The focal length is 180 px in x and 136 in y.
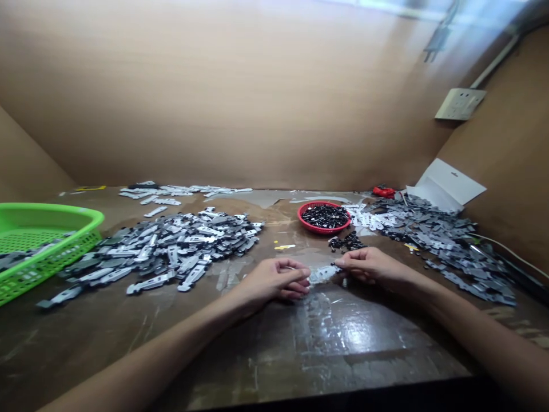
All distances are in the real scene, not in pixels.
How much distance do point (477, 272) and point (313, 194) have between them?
0.505 m

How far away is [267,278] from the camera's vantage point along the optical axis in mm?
265

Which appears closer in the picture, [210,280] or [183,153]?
[210,280]

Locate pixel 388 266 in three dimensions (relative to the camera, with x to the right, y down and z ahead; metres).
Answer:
(0.181, 0.129, 0.261)

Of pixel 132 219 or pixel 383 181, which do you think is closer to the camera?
pixel 132 219

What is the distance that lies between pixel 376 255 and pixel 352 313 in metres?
0.127

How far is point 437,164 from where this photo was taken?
531 mm

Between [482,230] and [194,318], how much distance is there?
2.186 ft

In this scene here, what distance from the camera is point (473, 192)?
0.413m

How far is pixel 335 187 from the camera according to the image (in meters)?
0.662

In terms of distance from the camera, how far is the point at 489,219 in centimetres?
37.9

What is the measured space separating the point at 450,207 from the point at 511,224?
0.150 metres

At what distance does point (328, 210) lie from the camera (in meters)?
0.489

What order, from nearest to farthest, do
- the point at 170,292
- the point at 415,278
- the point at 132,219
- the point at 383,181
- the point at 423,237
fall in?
1. the point at 415,278
2. the point at 170,292
3. the point at 423,237
4. the point at 132,219
5. the point at 383,181

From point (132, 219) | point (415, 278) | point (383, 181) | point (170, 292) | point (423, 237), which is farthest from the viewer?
point (383, 181)

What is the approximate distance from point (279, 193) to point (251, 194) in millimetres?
98

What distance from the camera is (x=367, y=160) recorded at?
59.4 centimetres

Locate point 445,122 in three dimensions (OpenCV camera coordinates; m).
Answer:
(0.523, -0.341, 0.469)

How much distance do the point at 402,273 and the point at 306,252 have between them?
0.633 feet

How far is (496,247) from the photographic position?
357 mm

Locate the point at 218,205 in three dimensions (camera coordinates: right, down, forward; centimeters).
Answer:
(-16.4, -0.4, 58.6)

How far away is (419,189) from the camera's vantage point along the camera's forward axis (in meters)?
0.587

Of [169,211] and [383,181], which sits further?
[383,181]
